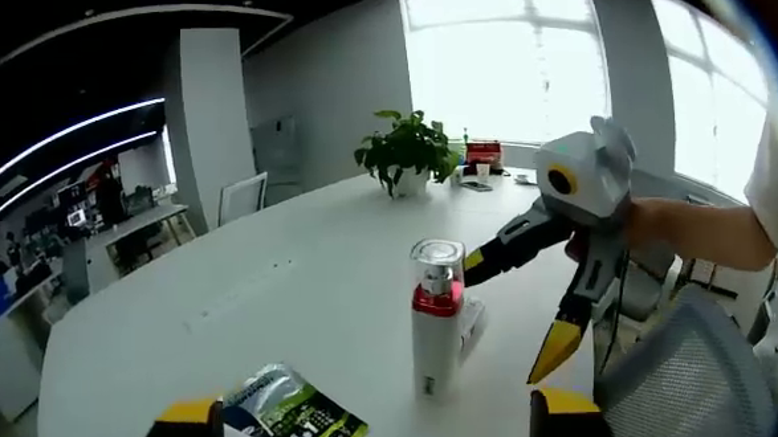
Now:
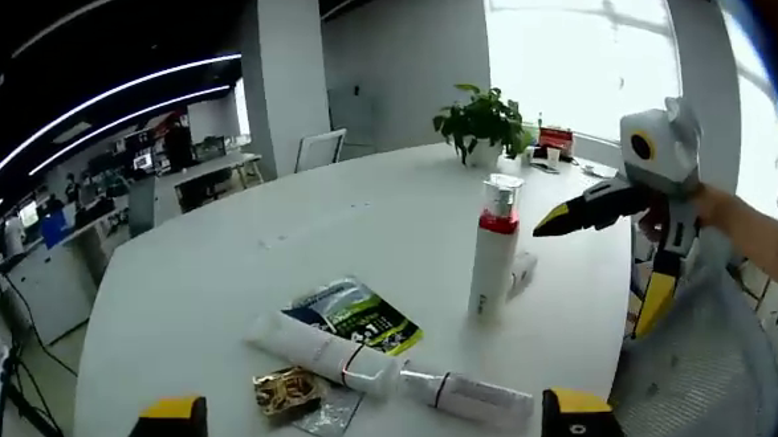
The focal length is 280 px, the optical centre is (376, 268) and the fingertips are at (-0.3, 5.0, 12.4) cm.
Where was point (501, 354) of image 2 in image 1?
[460, 435]
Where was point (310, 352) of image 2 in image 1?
out of view
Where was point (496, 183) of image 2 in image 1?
[430, 257]
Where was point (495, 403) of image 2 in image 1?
out of view
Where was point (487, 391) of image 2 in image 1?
out of view
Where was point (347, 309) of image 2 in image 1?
[281, 405]
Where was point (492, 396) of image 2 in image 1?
out of view
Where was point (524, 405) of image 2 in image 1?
out of view
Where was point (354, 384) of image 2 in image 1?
out of view
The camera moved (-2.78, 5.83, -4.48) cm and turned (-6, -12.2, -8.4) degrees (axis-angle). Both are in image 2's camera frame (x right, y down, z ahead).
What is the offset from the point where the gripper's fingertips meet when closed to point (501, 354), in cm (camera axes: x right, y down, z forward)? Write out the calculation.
Same point in image 1: (460, 435)
Lens distortion: too large to triangulate
Depth ~ 26.8 cm
Right of the camera ~ 13.4 cm
Down from the camera ~ 9.2 cm
From the fingertips = (right, down, depth) - fingertips = (13.4, 9.2, 26.8) - (-0.3, 5.0, 12.4) = (13.7, 4.2, 14.4) cm
Between the fingers? no
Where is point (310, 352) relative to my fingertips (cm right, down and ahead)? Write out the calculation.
Same point in image 1: out of view, so can't triangulate
Depth ~ 26.3 cm
Right of the camera ~ -6.5 cm
Down from the camera ~ 8.4 cm
From the fingertips = (right, down, depth) - fingertips = (-6.5, 8.4, 26.3) - (-0.3, 5.0, 12.4) = (-6.2, 3.4, 13.9) cm
Between the fingers? no
